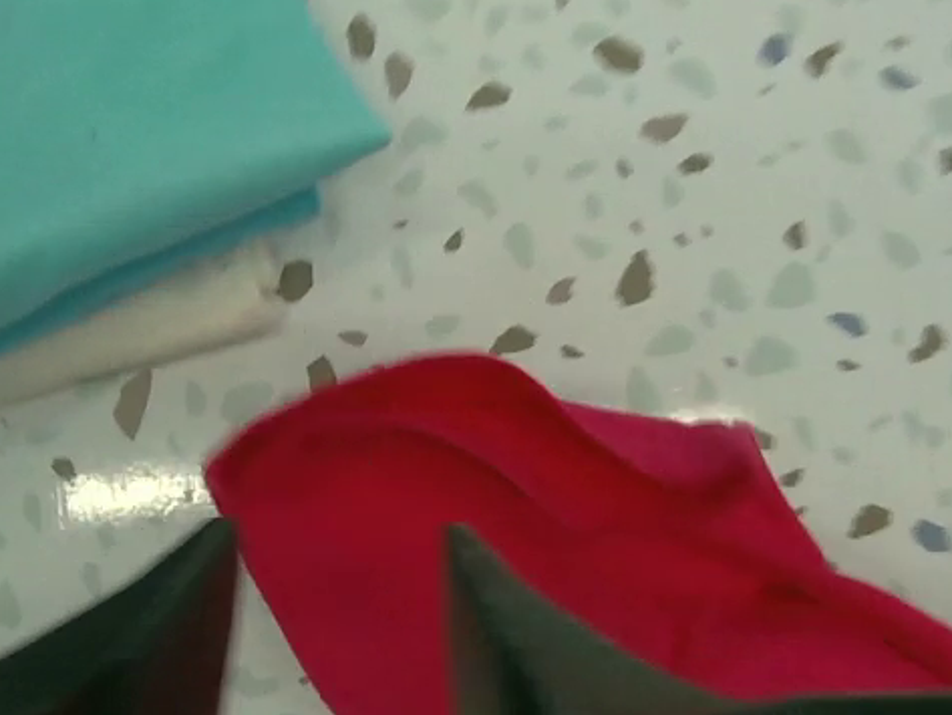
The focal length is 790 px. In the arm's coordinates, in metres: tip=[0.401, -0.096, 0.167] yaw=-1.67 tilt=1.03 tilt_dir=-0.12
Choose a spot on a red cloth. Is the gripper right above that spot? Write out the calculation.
Red cloth: pixel (657, 530)
Where the gripper would land: (341, 546)
Gap right in the image ≈ 0.119 m
Gap up in the image ≈ 0.006 m
Image right, in the arm's axes = (cos(yaw), sin(yaw)) = (cos(-1.67), sin(-1.67)) = (-0.099, -0.995)
Image up, in the arm's axes = (-sin(yaw), cos(yaw)) = (0.995, -0.099)
Move = gap right × image right + gap up × image up = 0.119 × (-0.099, -0.995) + 0.006 × (0.995, -0.099) = (-0.006, -0.119) m
Target = tip + move = (0.401, -0.096) + (-0.006, -0.119) = (0.395, -0.215) m
Length of the move = √((-0.006)² + (-0.119)²) = 0.119 m
Lined up (within 0.02 m)? 0.119 ≥ 0.02, so no
